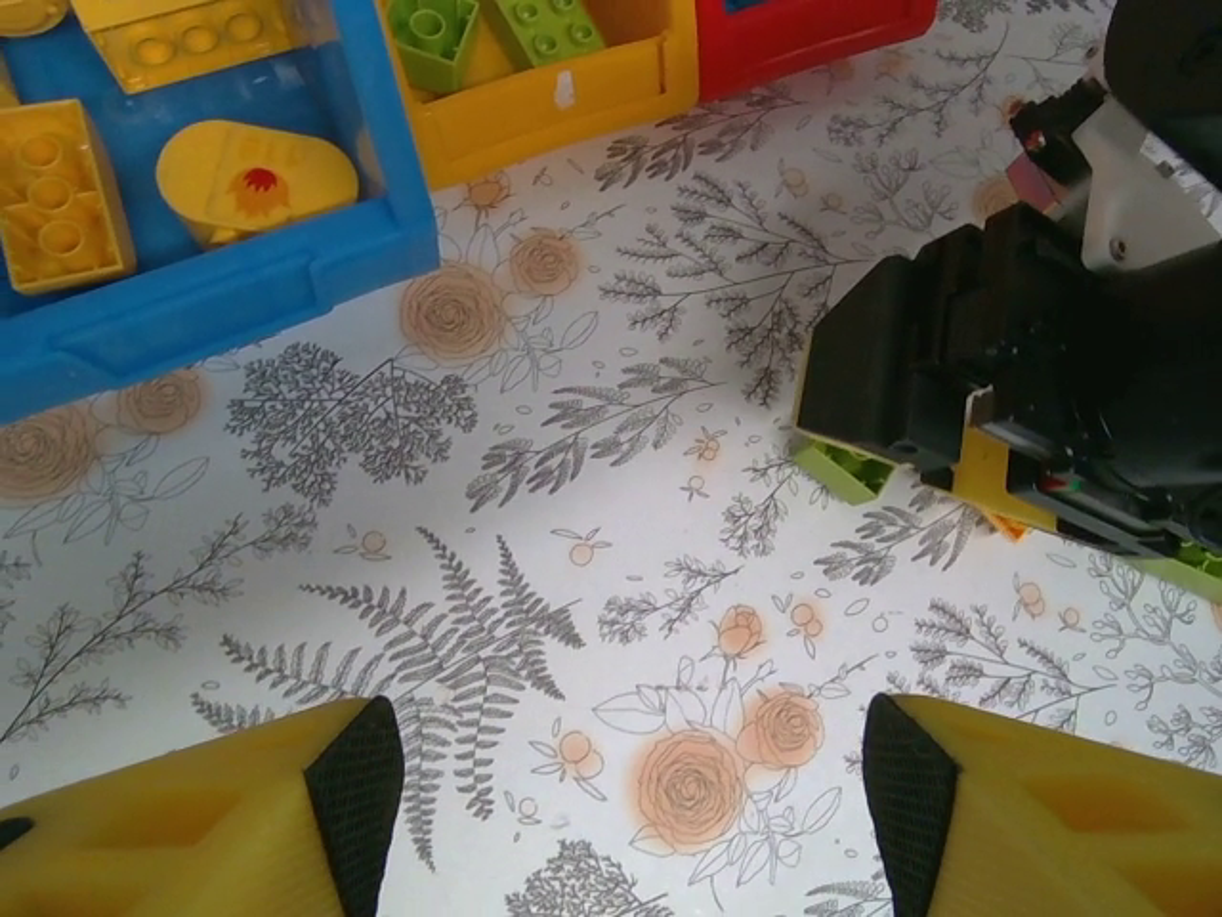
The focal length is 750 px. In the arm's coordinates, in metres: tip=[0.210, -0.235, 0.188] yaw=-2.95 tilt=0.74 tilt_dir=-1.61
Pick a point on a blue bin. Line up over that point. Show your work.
Blue bin: at (197, 304)
Spot straight below the gripper: (526, 688)
Gap right in the picture ~ -0.102 m
Gap up in the picture ~ 0.110 m
Picture right, in the arm's axes = (cos(yaw), sin(yaw)) = (cos(-2.95), sin(-2.95)) = (-0.982, -0.190)
Picture up, in the arm's axes = (-sin(yaw), cos(yaw)) = (0.190, -0.982)
Move = gap right * picture right + gap up * picture up = -0.102 * (-0.982, -0.190) + 0.110 * (0.190, -0.982) = (0.121, -0.089) m
New position = tip + move = (0.210, -0.235) + (0.121, -0.089) = (0.331, -0.324) m
Distance to move = sqrt(0.121**2 + (-0.089)**2) = 0.150 m
Lined up already (within 0.02 m)? 0.150 >= 0.02, so no
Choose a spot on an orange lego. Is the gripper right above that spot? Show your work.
Orange lego: at (65, 237)
Spot straight below the gripper: (526, 688)
Gap right in the picture ~ -0.155 m
Gap up in the picture ~ 0.144 m
Picture right, in the arm's axes = (cos(yaw), sin(yaw)) = (cos(-2.95), sin(-2.95)) = (-0.982, -0.190)
Picture up, in the arm's axes = (-sin(yaw), cos(yaw)) = (0.190, -0.982)
Move = gap right * picture right + gap up * picture up = -0.155 * (-0.982, -0.190) + 0.144 * (0.190, -0.982) = (0.180, -0.112) m
New position = tip + move = (0.210, -0.235) + (0.180, -0.112) = (0.390, -0.347) m
Distance to move = sqrt(0.180**2 + (-0.112)**2) = 0.212 m
Lined up (within 0.02 m)? 0.212 >= 0.02, so no
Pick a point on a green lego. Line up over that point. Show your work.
Green lego: at (541, 33)
Spot straight below the gripper: (526, 688)
Gap right in the picture ~ -0.002 m
Gap up in the picture ~ 0.247 m
Picture right, in the arm's axes = (cos(yaw), sin(yaw)) = (cos(-2.95), sin(-2.95)) = (-0.982, -0.190)
Picture up, in the arm's axes = (-sin(yaw), cos(yaw)) = (0.190, -0.982)
Move = gap right * picture right + gap up * picture up = -0.002 * (-0.982, -0.190) + 0.247 * (0.190, -0.982) = (0.049, -0.242) m
New position = tip + move = (0.210, -0.235) + (0.049, -0.242) = (0.259, -0.477) m
Distance to move = sqrt(0.049**2 + (-0.242)**2) = 0.247 m
Lined up already (within 0.02 m)? 0.247 >= 0.02, so no
